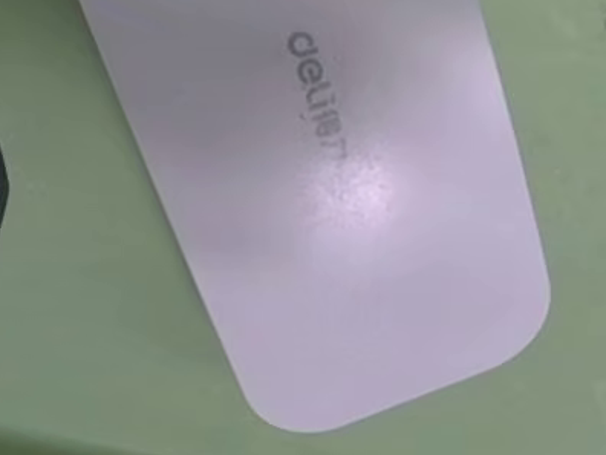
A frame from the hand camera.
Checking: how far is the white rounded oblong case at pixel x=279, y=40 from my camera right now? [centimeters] 15.7
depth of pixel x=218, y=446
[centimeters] 21.4
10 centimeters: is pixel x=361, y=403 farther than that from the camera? Yep
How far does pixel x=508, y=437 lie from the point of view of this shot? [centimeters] 22.6
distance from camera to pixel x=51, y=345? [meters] 0.200
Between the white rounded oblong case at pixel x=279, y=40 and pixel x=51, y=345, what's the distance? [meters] 0.083
